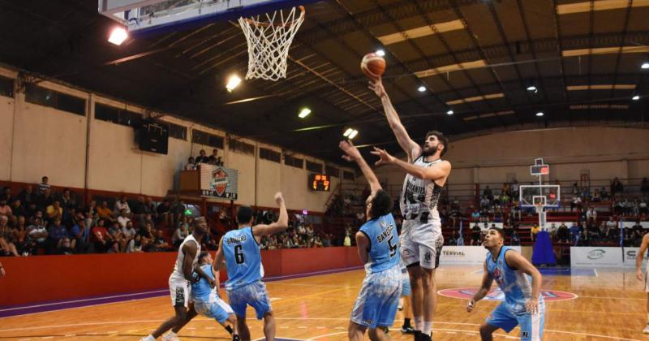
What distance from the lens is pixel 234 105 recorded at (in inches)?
896

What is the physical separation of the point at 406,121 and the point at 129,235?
1860cm

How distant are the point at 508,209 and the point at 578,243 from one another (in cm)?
557

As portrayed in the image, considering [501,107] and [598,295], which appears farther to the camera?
[501,107]

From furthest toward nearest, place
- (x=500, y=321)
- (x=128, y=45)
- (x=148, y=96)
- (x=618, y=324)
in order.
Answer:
(x=148, y=96)
(x=128, y=45)
(x=618, y=324)
(x=500, y=321)

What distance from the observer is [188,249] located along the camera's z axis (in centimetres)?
754

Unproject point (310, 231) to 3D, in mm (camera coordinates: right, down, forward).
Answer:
(-721, 3110, 27812)

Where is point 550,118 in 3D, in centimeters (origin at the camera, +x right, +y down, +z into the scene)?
(1437, -328, 3484)

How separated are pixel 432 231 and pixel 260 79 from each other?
1632 cm

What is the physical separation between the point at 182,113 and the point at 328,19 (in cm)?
745

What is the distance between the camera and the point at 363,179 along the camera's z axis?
38.7 meters

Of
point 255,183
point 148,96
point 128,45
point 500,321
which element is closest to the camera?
point 500,321

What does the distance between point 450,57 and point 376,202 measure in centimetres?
1904

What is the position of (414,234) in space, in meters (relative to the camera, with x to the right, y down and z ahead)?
(0.92, 0.65, 5.59)

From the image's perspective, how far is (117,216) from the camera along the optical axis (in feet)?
58.4

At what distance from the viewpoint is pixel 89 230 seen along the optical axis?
15609 millimetres

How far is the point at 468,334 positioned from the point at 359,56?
47.9 ft

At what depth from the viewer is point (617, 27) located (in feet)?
66.2

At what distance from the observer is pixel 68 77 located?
56.7ft

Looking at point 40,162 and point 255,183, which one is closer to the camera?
point 40,162

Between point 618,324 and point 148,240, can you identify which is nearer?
point 618,324

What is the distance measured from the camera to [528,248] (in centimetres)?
2594

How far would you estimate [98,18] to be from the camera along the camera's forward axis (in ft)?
48.9
